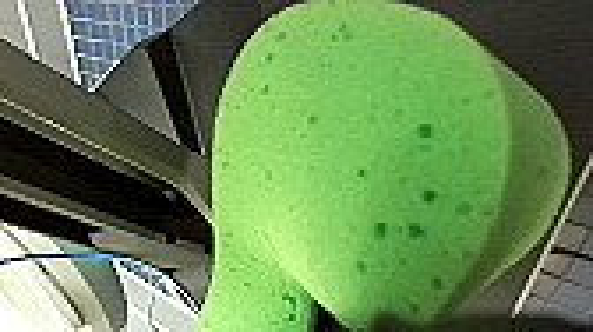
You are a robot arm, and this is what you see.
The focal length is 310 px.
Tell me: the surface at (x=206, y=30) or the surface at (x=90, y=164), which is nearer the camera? surface at (x=90, y=164)
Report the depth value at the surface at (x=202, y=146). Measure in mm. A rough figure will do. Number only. 453
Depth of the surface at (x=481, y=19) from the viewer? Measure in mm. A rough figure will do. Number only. 230
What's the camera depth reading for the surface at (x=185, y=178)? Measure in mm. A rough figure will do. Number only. 234
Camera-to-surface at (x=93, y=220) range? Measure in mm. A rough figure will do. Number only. 199
